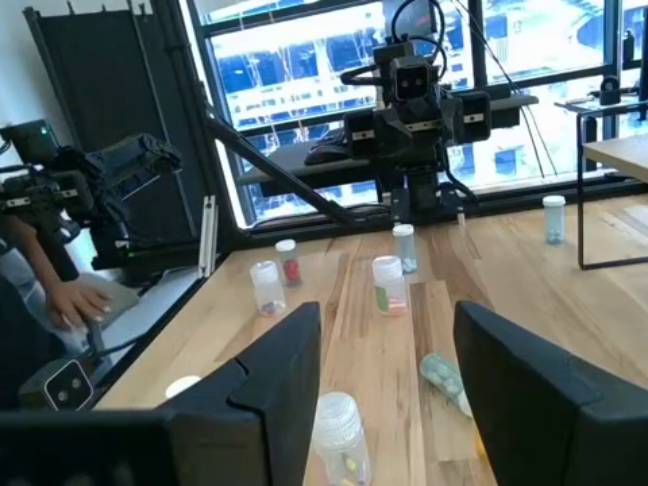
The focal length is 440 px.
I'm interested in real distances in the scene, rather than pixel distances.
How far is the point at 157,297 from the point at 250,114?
3.282 meters

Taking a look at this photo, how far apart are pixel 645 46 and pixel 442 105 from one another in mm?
2063

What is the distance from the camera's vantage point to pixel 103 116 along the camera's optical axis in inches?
72.34

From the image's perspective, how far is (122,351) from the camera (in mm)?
523

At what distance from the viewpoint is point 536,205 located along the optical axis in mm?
706

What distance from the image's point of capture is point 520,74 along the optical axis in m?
3.242

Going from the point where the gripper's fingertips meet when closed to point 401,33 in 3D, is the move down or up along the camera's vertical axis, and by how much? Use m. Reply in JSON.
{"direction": "up", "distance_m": 0.355}

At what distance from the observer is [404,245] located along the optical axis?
0.567 metres

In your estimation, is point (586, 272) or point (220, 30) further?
point (220, 30)

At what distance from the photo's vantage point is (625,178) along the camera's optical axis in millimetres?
704

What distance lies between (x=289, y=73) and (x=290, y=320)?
3.769 meters

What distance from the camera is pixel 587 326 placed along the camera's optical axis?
1.285ft

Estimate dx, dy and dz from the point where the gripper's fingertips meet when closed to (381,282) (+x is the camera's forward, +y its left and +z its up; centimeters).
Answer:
(36.2, -4.4, -2.4)

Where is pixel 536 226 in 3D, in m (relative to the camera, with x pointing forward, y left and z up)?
(0.634, -0.318, 0.025)

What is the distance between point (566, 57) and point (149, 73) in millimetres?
2950

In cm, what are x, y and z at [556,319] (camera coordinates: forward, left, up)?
(41.1, -22.7, -7.4)

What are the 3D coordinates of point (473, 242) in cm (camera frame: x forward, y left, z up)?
(62.8, -21.9, 0.1)

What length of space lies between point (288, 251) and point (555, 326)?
0.335 m

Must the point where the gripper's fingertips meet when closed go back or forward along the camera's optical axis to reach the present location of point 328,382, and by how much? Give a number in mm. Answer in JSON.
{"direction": "forward", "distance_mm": 288}

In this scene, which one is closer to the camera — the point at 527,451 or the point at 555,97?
the point at 527,451

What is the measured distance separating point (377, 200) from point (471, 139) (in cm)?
34.7

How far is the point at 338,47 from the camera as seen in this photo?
3.481 m

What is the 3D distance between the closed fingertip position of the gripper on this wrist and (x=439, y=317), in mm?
370

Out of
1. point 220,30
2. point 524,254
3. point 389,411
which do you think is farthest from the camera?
point 220,30

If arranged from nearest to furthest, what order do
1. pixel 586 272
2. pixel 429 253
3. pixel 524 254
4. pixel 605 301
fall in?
pixel 605 301 < pixel 586 272 < pixel 524 254 < pixel 429 253

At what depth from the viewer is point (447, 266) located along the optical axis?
1.867ft

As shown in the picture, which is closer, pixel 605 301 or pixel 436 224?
pixel 605 301
